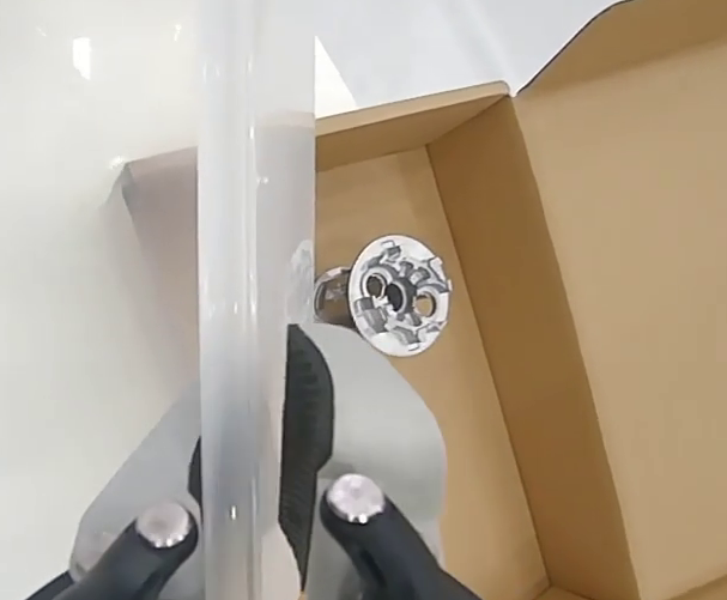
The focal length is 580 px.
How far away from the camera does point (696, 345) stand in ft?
1.034

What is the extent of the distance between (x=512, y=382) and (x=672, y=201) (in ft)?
0.446

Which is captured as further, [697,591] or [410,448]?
[697,591]

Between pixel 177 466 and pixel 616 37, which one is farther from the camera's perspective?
pixel 616 37

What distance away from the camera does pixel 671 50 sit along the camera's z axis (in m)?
0.328

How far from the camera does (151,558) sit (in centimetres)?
7.2

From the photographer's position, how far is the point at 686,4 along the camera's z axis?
28.5 cm

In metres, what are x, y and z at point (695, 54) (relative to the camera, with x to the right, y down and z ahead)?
(0.171, -0.126, 0.319)

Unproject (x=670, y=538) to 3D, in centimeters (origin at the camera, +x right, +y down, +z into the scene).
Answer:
(16.7, 13.2, 32.5)

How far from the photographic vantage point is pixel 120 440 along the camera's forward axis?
0.261 metres

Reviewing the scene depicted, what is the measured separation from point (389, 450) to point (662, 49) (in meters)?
0.315

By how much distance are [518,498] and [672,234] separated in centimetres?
19.3

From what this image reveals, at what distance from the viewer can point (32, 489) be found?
24.3 cm

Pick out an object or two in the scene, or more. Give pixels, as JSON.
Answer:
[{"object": "clear bin", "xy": [247, 10]}]

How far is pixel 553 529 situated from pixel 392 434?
0.334m

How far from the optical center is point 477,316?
1.250 ft

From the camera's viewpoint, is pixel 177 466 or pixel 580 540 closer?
pixel 177 466

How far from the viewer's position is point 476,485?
14.73 inches
